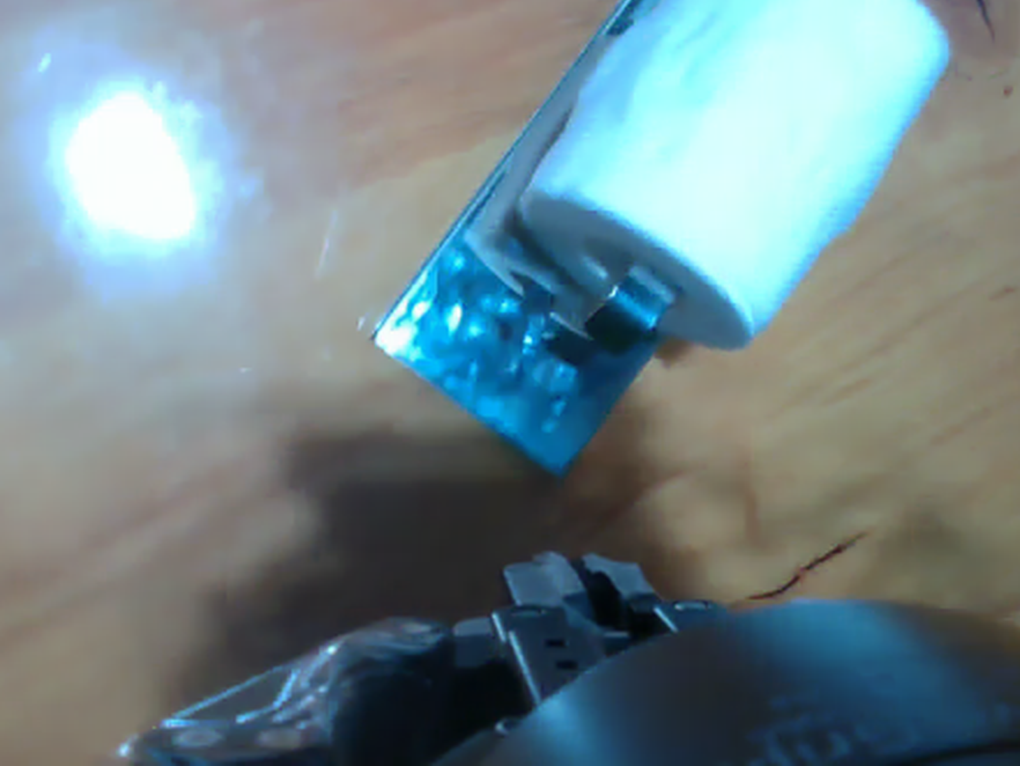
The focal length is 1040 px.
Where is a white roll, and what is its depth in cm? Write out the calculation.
Location: (752, 98)
Endpoints: (622, 34), (850, 223)
Size in pixels = sqrt((850 - 622)^2 + (223 - 34)^2) = 296 px
Physical size: about 9.6 cm
Distance from the camera = focal length * physical size / size in pixels = 1040 * 9.6 / 296 = 33.7 cm
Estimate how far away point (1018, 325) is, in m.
0.46
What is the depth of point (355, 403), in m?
0.41
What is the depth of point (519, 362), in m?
0.41
